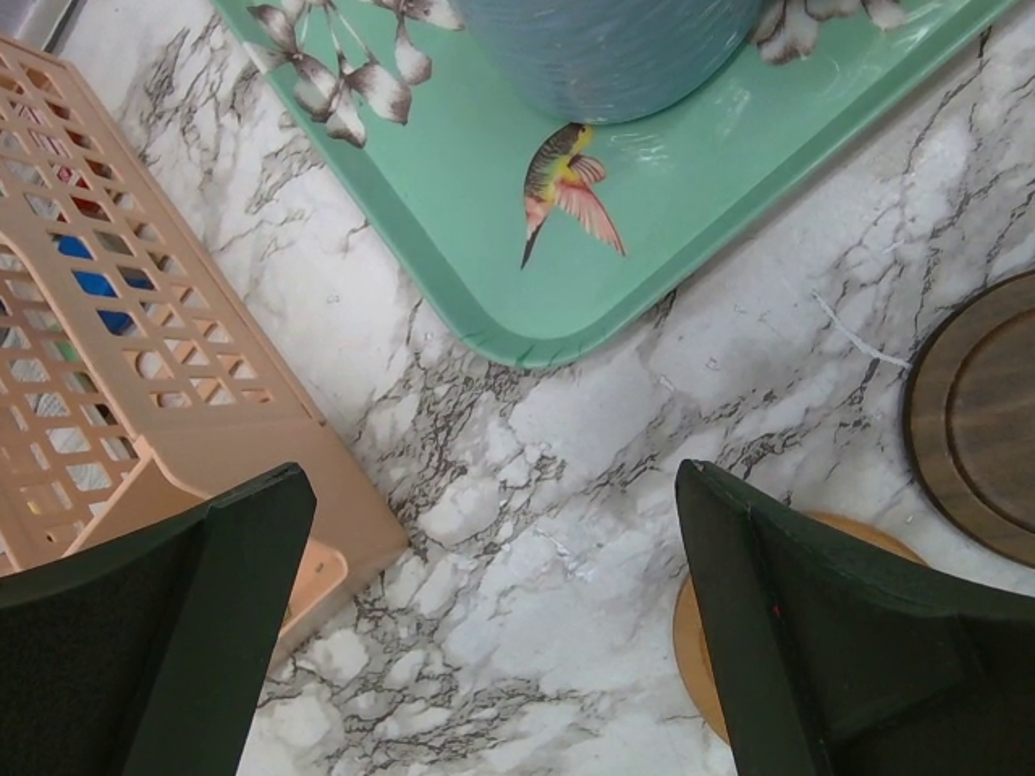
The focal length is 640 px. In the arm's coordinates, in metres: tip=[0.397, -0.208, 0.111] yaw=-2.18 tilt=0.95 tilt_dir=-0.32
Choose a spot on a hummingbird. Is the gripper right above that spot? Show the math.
Hummingbird: pixel (558, 178)
Spot straight below the gripper: (598, 450)
Error right in the image ≈ -0.011 m
Error up in the image ≈ 0.102 m
Image right, in the arm's axes = (cos(yaw), sin(yaw)) = (cos(-2.18), sin(-2.18)) = (-0.572, -0.820)
Image up, in the arm's axes = (-sin(yaw), cos(yaw)) = (0.820, -0.572)
Move = error right × image right + error up × image up = -0.011 × (-0.572, -0.820) + 0.102 × (0.820, -0.572) = (0.090, -0.049) m
New position = tip + move = (0.397, -0.208) + (0.090, -0.049) = (0.487, -0.257) m
Distance to move = √(0.090² + (-0.049)²) = 0.102 m
Lined up (within 0.02 m)? 0.102 ≥ 0.02, so no
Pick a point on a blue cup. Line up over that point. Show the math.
Blue cup: pixel (591, 60)
Spot straight below the gripper: (598, 450)
Error right in the image ≈ 0.015 m
Error up in the image ≈ 0.117 m
Image right, in the arm's axes = (cos(yaw), sin(yaw)) = (cos(-2.18), sin(-2.18)) = (-0.572, -0.820)
Image up, in the arm's axes = (-sin(yaw), cos(yaw)) = (0.820, -0.572)
Move = error right × image right + error up × image up = 0.015 × (-0.572, -0.820) + 0.117 × (0.820, -0.572) = (0.087, -0.079) m
New position = tip + move = (0.397, -0.208) + (0.087, -0.079) = (0.484, -0.287) m
Distance to move = √(0.087² + (-0.079)²) = 0.118 m
Lined up already (within 0.02 m)? 0.118 ≥ 0.02, so no
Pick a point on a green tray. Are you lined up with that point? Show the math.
Green tray: pixel (696, 170)
Spot straight below the gripper: (598, 450)
Error right in the image ≈ 0.038 m
Error up in the image ≈ 0.097 m
Image right, in the arm's axes = (cos(yaw), sin(yaw)) = (cos(-2.18), sin(-2.18)) = (-0.572, -0.820)
Image up, in the arm's axes = (-sin(yaw), cos(yaw)) = (0.820, -0.572)
Move = error right × image right + error up × image up = 0.038 × (-0.572, -0.820) + 0.097 × (0.820, -0.572) = (0.058, -0.087) m
New position = tip + move = (0.397, -0.208) + (0.058, -0.087) = (0.455, -0.295) m
Distance to move = √(0.058² + (-0.087)²) = 0.105 m
Lined up (within 0.02 m)? 0.105 ≥ 0.02, so no
